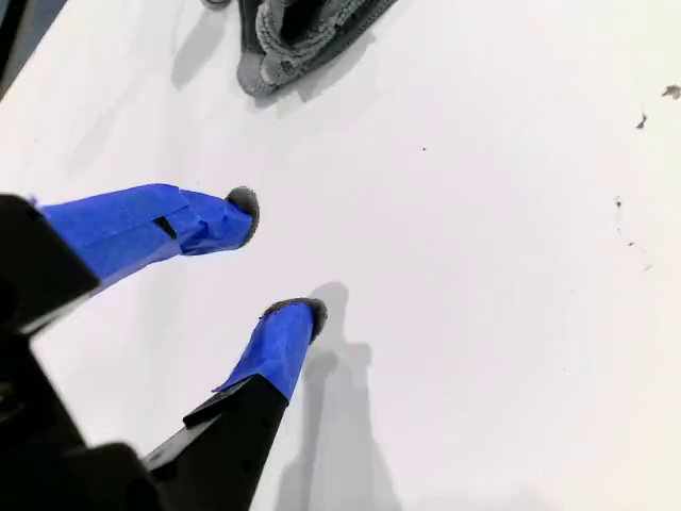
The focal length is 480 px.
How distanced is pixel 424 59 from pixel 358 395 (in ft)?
0.359

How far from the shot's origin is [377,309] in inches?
5.63

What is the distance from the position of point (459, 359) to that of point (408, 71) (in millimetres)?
96

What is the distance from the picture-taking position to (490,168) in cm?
13.3

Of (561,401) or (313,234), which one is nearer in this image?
(561,401)

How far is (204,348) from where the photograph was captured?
18.6cm

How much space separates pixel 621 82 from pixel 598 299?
5.4 cm

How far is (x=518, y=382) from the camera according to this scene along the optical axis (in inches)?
4.47

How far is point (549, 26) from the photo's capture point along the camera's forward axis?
135 millimetres

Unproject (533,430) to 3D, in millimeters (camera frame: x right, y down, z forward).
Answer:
(43, 39, 109)

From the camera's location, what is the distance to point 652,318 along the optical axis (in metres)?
0.100

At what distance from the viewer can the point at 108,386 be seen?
0.220 metres

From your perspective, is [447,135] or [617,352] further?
[447,135]

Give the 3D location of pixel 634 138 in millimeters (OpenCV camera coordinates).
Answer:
(67, -27, 112)

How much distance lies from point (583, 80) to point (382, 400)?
0.328 ft

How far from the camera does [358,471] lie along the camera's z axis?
0.133 meters

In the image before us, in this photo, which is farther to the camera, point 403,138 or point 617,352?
point 403,138

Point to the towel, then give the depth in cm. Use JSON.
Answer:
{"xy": [303, 26], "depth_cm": 18.2}
